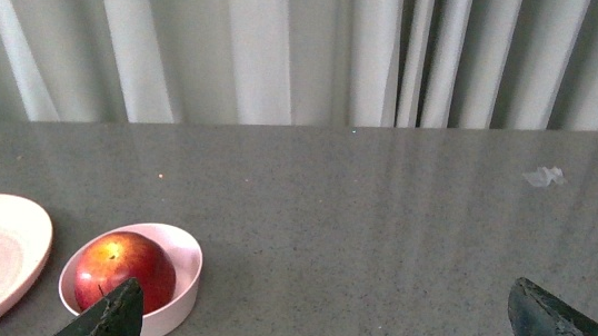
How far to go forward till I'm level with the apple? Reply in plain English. Estimated 20 centimeters.
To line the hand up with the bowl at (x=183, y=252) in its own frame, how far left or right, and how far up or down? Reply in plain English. The gripper should go 11 centimeters to the left and 20 centimeters down.
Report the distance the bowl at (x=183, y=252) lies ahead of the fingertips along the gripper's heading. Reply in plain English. 27 centimeters ahead.
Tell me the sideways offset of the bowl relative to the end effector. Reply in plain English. It's 11 centimeters to the left.
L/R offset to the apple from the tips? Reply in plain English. Something like 15 centimeters to the left.
